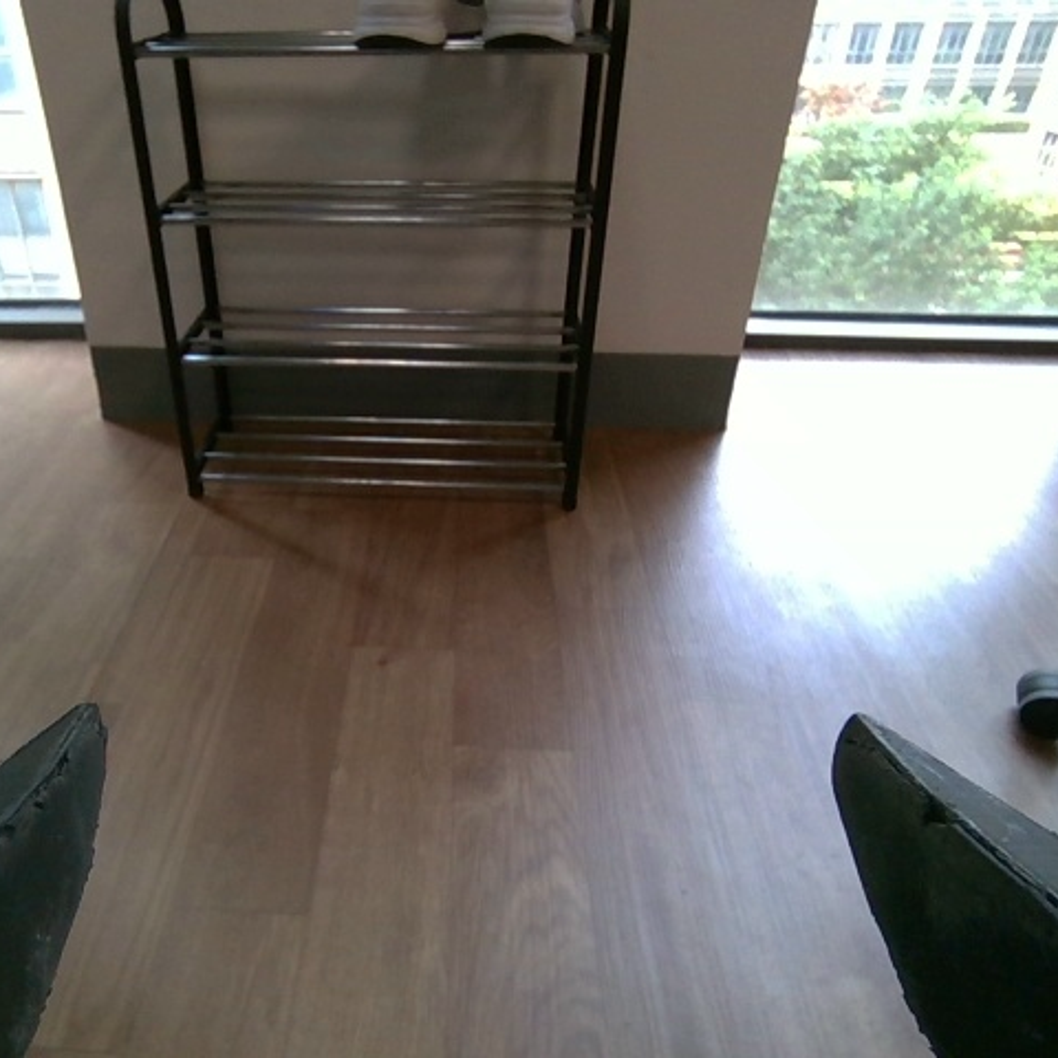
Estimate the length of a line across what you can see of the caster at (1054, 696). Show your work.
Real size ~ 6.0 cm
Opposite edges: (1050, 737), (1057, 673)
Apparent size = sqrt((1057 - 1050)**2 + (737 - 673)**2) = 64 px
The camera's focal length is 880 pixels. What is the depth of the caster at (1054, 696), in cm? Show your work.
Depth = focal length * real size / apparent size = 880 * 6.0 / 64 = 82.5 cm
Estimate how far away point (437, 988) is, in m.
0.602
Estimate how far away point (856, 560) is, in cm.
101.3
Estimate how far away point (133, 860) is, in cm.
69.1
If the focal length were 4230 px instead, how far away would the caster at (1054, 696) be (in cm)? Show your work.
Depth = focal length * real size / apparent size = 4230 * 6.0 / 64 = 396.6 cm
